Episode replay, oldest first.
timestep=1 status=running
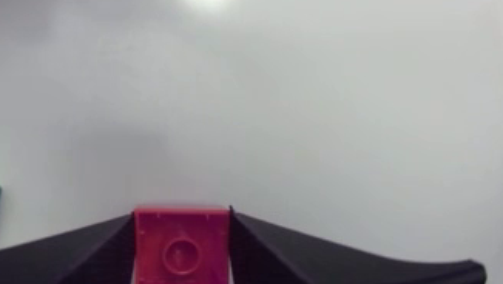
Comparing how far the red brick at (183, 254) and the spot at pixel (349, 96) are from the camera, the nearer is the red brick at (183, 254).
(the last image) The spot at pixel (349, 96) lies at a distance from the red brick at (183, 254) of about 10 cm.
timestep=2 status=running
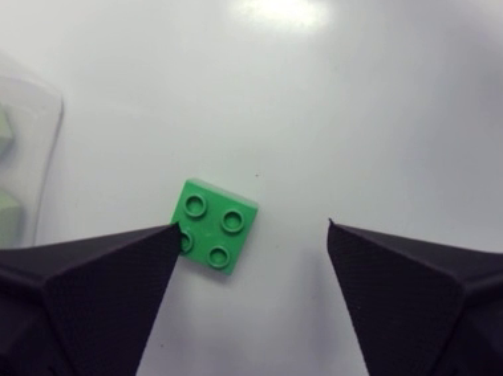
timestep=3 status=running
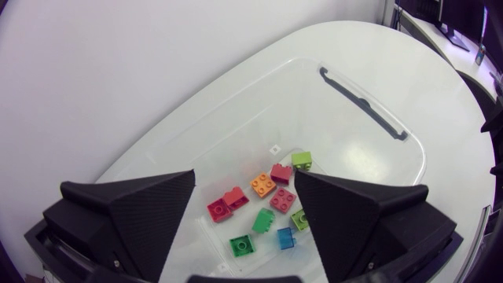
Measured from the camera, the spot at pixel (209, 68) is 46 cm away.
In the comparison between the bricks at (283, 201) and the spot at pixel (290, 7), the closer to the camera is the bricks at (283, 201).
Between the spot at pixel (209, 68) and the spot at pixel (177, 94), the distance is 11 cm.
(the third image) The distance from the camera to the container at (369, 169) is 26 cm.
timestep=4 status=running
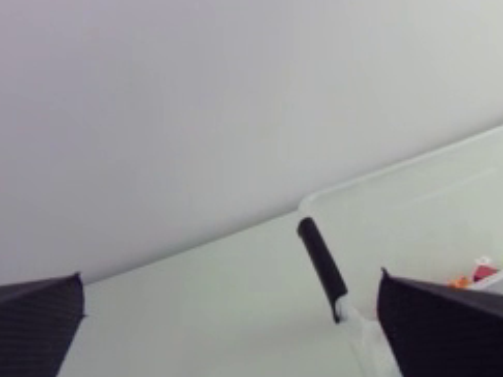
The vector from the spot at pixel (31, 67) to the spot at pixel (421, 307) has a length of 61 cm.
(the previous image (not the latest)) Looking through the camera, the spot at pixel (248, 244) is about 24 cm away.
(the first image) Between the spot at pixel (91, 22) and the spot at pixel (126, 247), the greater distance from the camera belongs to the spot at pixel (91, 22).
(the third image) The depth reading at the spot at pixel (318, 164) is 29 cm.
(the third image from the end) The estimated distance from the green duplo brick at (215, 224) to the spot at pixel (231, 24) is 10 cm.
